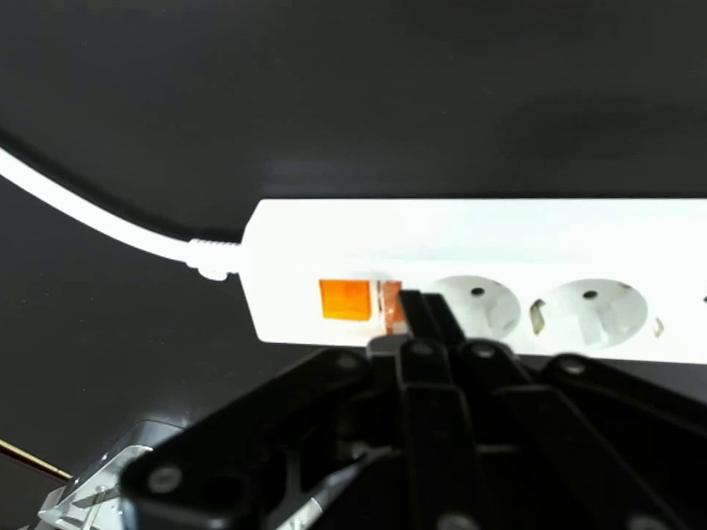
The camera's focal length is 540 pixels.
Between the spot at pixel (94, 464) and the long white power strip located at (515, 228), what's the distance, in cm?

The estimated distance from the long white power strip located at (515, 228) to the spot at pixel (94, 464) is 37.7 cm.

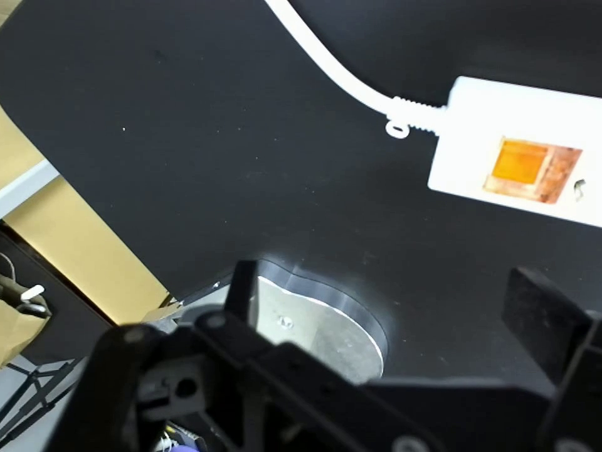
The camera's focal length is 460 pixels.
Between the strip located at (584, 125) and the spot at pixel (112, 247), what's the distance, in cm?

The estimated distance from the spot at pixel (112, 247) to the strip located at (584, 125) is 113.9 cm.

